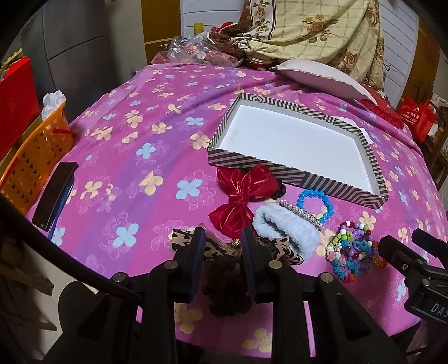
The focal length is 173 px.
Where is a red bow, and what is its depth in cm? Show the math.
Pixel: (244, 190)
Edge pixels: (212, 223), (260, 163)
Apparent size = √((260 − 212)² + (223 − 163)²) = 77 px
Physical size ≈ 10.1 cm
Distance = focal length × physical size ÷ apparent size = 173 × 10.1 ÷ 77 = 22.7 cm
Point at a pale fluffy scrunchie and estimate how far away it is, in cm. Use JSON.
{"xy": [286, 231], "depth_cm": 16.2}
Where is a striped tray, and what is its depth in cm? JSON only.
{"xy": [294, 170], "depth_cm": 22.4}
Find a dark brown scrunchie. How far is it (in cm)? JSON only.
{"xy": [227, 294], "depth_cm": 14.3}
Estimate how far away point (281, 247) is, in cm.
14.0
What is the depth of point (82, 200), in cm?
22.2
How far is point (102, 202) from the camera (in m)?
0.22
